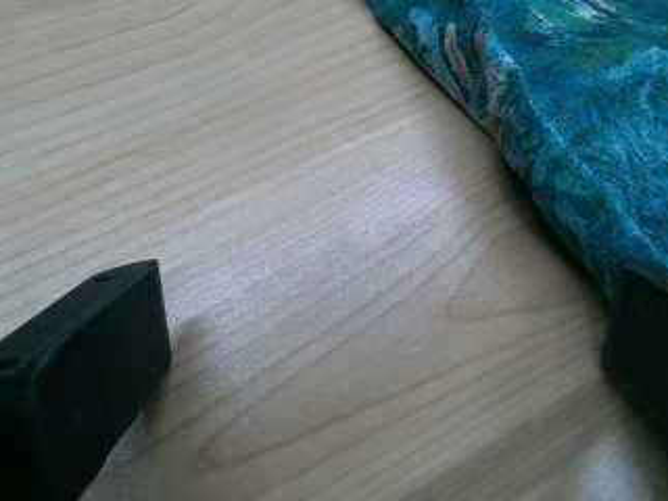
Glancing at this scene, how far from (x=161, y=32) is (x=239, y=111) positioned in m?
0.043

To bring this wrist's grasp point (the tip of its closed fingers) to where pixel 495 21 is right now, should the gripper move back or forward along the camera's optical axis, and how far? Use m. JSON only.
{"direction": "forward", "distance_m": 0.033}

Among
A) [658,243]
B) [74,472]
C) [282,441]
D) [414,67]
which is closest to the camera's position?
[74,472]

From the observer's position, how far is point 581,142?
0.396 feet

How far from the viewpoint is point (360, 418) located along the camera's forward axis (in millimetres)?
91

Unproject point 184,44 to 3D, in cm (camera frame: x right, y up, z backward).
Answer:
(-4.6, 6.4, -14.1)

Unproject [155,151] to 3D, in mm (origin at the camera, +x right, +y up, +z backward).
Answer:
(-48, 27, -122)

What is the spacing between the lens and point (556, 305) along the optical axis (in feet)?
0.339

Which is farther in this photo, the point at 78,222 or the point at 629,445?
the point at 78,222

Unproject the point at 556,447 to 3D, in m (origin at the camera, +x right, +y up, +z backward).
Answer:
(0.044, -0.039, -0.089)

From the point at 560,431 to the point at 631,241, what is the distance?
0.040 metres

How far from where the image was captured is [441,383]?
0.311ft

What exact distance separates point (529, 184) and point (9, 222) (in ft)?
0.416

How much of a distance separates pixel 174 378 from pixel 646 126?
0.452 ft

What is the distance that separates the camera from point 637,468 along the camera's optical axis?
87 mm

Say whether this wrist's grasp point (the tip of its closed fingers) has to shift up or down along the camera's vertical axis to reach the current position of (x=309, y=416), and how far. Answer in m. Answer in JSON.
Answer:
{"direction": "down", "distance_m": 0.026}

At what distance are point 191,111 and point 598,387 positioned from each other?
0.123 meters

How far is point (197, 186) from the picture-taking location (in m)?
0.117

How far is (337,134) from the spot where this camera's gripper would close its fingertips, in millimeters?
43

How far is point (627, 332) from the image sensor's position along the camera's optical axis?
0.078 metres

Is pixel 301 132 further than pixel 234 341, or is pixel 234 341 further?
pixel 301 132

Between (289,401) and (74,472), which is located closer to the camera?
(74,472)

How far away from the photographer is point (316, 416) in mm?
91

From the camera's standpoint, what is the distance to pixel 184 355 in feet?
0.317

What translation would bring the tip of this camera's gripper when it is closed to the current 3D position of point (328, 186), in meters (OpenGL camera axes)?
(-0.013, 0.024, -0.004)

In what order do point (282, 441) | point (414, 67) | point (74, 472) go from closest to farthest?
point (74, 472) < point (282, 441) < point (414, 67)

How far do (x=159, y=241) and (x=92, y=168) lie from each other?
3.0 centimetres
